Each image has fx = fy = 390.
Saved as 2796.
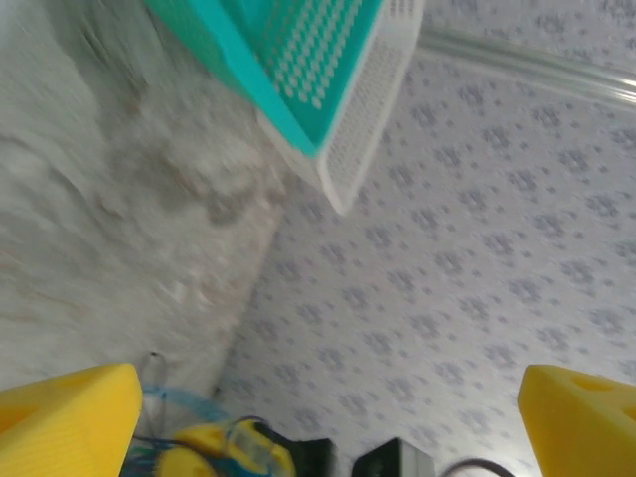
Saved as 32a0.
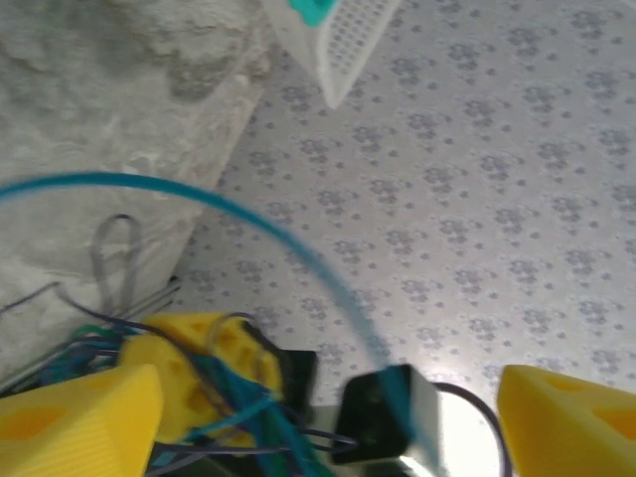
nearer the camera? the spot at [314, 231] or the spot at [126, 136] The spot at [126, 136].
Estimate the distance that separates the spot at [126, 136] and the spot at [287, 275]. About 39.5cm.
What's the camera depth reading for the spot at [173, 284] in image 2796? About 41.1cm.
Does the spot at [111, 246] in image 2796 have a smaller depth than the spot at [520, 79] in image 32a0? Yes.
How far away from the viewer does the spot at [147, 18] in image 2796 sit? About 25.6cm.
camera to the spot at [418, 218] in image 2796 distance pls About 68.4cm.
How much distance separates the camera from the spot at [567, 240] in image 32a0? About 61.0cm.
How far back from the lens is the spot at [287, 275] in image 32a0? About 67.0cm.
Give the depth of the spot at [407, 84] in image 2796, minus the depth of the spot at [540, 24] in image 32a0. 14.5cm.
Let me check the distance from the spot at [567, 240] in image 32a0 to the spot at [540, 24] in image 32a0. About 32.7cm.
